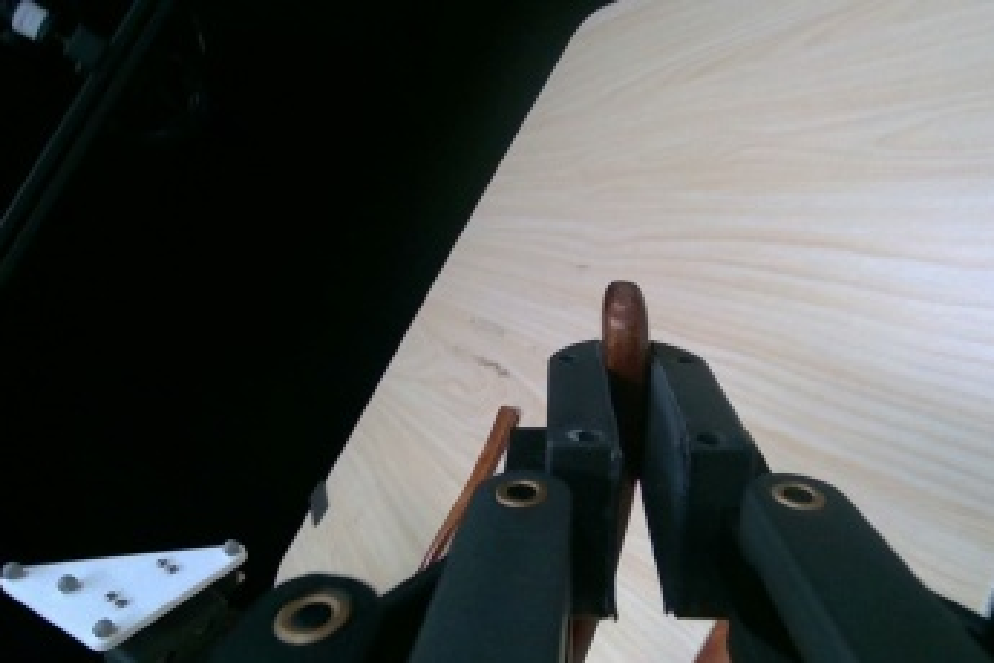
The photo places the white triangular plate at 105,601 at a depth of twenty-five centimetres.
